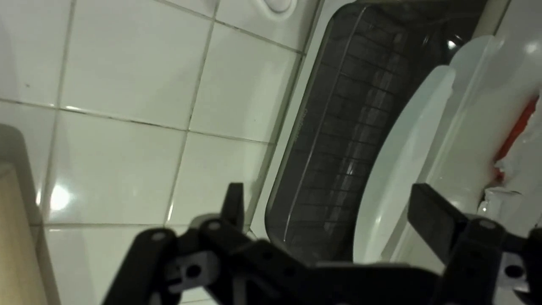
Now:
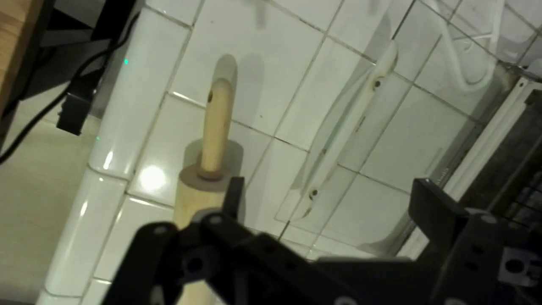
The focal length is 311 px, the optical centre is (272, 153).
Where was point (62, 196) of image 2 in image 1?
out of view
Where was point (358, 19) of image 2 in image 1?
out of view
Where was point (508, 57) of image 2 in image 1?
out of view
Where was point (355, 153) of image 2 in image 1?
[175, 110]
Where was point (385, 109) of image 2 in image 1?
[193, 54]
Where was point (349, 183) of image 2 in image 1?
[181, 143]
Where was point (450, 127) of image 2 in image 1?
[275, 63]
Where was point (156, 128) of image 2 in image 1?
out of view
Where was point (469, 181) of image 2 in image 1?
[299, 113]
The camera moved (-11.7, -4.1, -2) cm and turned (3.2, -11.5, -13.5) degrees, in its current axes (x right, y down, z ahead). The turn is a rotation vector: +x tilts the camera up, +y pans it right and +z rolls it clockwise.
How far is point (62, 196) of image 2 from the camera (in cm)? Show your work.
Match in image 1: out of view, so can't triangulate
Depth by eye ≈ 98.9 cm
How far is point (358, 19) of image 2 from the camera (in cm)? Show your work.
Match in image 1: out of view, so can't triangulate
Depth by eye ≈ 29.4 cm
